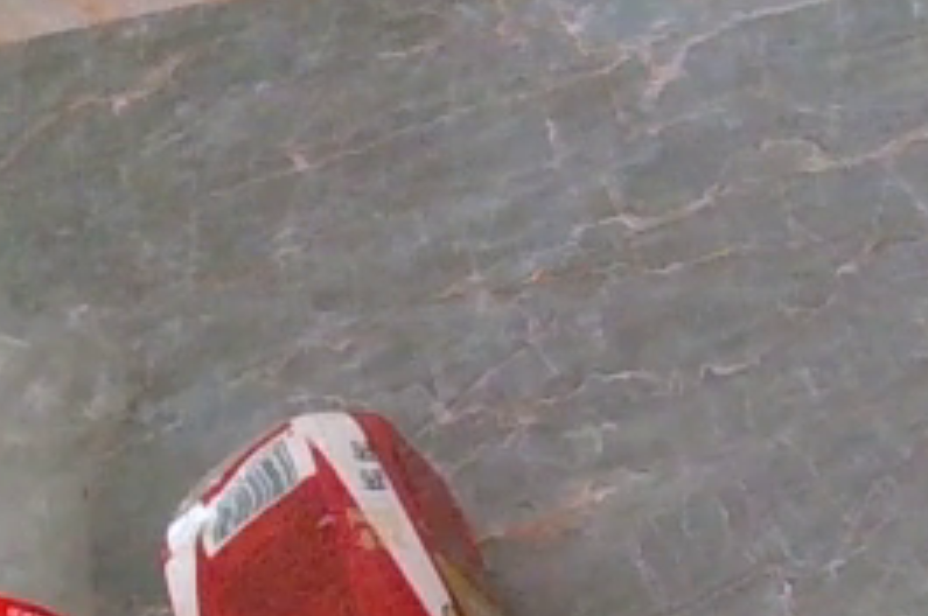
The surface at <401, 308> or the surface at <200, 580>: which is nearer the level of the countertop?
The surface at <401, 308>
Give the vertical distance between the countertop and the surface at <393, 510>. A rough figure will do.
6 centimeters
